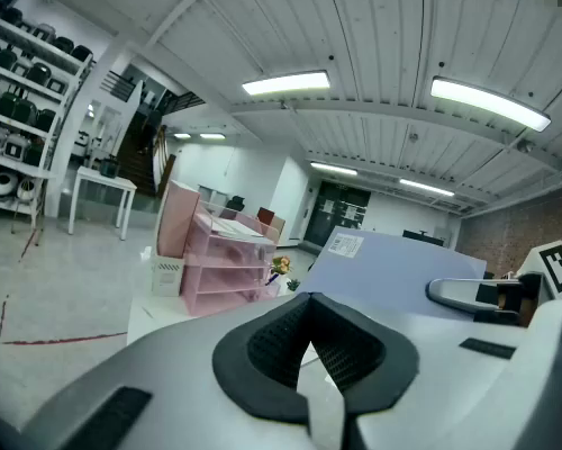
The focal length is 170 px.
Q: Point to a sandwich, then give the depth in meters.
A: Can't see any sandwich
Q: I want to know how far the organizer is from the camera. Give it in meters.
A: 0.46m
